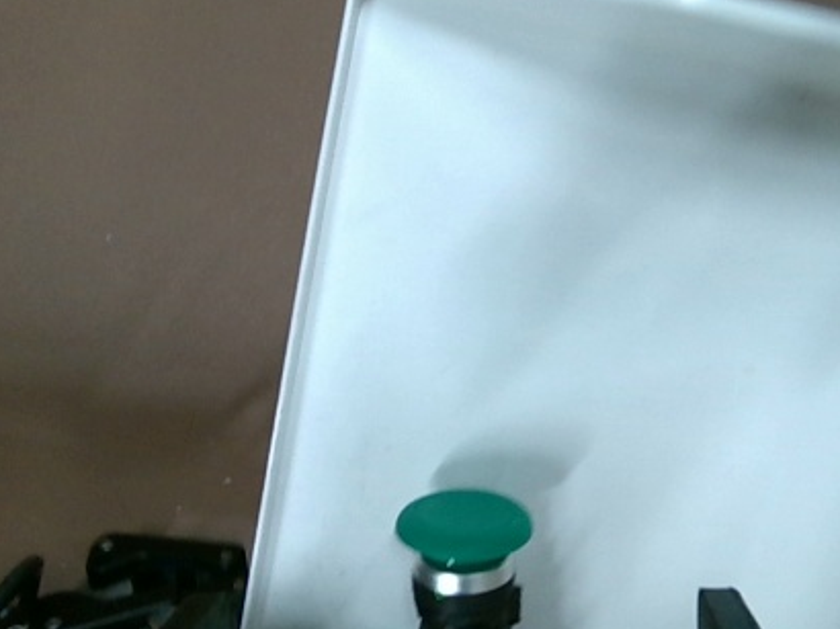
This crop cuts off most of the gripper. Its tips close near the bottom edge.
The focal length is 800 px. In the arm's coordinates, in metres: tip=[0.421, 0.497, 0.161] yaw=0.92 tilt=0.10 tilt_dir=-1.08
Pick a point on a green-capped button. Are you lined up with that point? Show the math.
Green-capped button: at (466, 529)
Going straight down, the gripper lands at: (489, 459)
Gap right in the image ≈ -0.006 m
Gap up in the image ≈ -0.012 m
Image right, in the arm's axes = (cos(yaw), sin(yaw)) = (cos(0.92), sin(0.92)) = (0.606, 0.796)
Image up, in the arm's axes = (-sin(yaw), cos(yaw)) = (-0.796, 0.606)
Move = gap right * image right + gap up * image up = -0.006 * (0.606, 0.796) + (-0.012) * (-0.796, 0.606) = (0.006, -0.012) m
New position = tip + move = (0.421, 0.497) + (0.006, -0.012) = (0.427, 0.485) m
Distance to move = sqrt(0.006^2 + (-0.012)^2) = 0.013 m
Lined up (within 0.02 m)? 0.013 < 0.02, so yes
